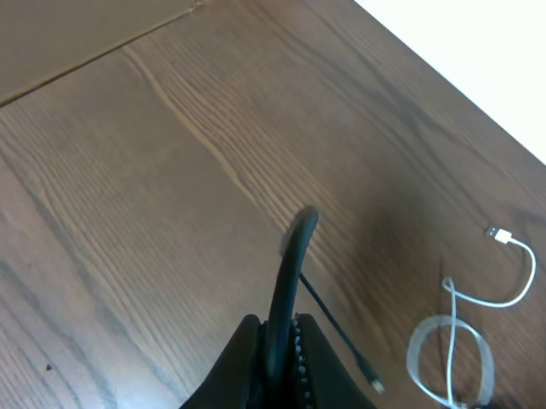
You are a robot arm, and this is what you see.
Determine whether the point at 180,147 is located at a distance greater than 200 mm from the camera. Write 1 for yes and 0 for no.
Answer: 1
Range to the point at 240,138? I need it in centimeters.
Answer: 47.0 cm
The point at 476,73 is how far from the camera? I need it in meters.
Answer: 0.502 m
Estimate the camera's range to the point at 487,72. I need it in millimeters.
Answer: 490 mm
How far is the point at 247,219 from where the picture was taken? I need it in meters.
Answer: 0.430 m
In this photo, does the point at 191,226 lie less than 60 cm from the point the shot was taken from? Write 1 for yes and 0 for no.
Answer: 1
